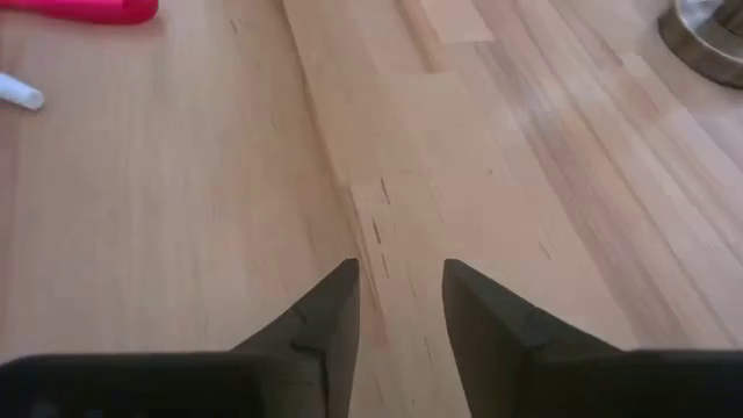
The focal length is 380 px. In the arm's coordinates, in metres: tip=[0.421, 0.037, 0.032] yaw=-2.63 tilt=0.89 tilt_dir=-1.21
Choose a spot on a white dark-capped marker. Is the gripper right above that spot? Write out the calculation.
White dark-capped marker: pixel (19, 93)
Going straight down, the gripper lands at: (374, 314)
Error right in the picture ≈ -0.151 m
Error up in the picture ≈ 0.082 m
Picture right, in the arm's axes = (cos(yaw), sin(yaw)) = (cos(-2.63), sin(-2.63)) = (-0.872, -0.490)
Picture up, in the arm's axes = (-sin(yaw), cos(yaw)) = (0.490, -0.872)
Move = error right * picture right + error up * picture up = -0.151 * (-0.872, -0.490) + 0.082 * (0.490, -0.872) = (0.172, 0.002) m
New position = tip + move = (0.421, 0.037) + (0.172, 0.002) = (0.593, 0.039) m
Length of the move = sqrt(0.172^2 + 0.002^2) = 0.172 m
Lined up (within 0.02 m)? 0.172 >= 0.02, so no
